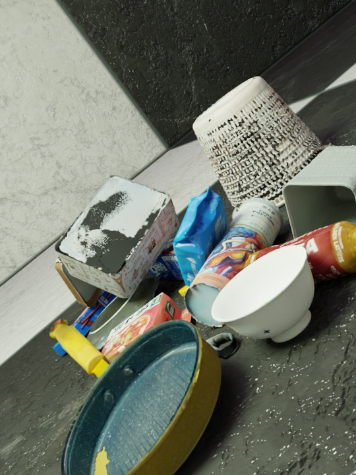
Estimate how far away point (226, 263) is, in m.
0.784
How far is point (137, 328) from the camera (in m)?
0.807
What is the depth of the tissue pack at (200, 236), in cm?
86.1
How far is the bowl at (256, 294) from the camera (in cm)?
63.2
